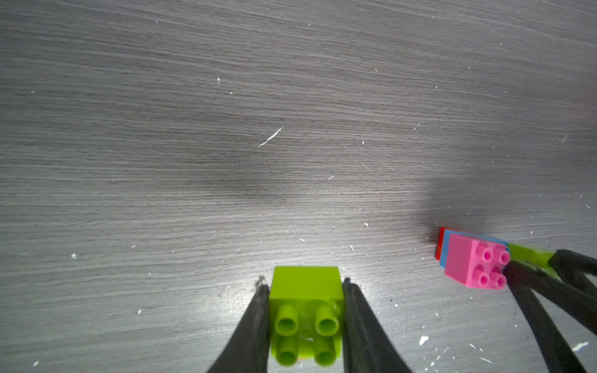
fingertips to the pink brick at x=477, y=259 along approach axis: 0.05 m
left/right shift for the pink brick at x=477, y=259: 0.12 m right
